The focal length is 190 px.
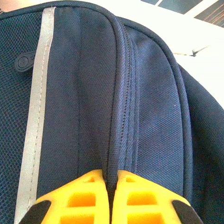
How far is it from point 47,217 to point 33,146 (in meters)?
0.056

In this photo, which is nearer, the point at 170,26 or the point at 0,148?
the point at 0,148

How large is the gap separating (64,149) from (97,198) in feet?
0.141

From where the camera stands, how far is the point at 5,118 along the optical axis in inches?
4.31

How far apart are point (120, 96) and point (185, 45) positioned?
648 mm

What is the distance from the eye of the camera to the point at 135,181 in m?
0.078

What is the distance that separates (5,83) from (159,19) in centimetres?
44.1

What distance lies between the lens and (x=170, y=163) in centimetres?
10.7

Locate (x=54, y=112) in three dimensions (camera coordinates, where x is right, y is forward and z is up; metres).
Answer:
(-0.034, 0.108, 0.000)

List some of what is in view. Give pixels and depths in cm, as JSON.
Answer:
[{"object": "backpack", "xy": [153, 116], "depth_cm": 11.2}]

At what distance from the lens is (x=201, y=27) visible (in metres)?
0.557

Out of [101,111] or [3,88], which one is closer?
[101,111]

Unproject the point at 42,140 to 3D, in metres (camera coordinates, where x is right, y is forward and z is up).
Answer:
(-0.040, 0.104, -0.016)

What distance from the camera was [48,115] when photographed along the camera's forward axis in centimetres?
10.8

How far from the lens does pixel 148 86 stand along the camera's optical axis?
119 mm

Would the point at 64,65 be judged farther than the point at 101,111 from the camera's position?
Yes

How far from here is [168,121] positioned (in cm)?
11.3

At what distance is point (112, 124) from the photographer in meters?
0.087
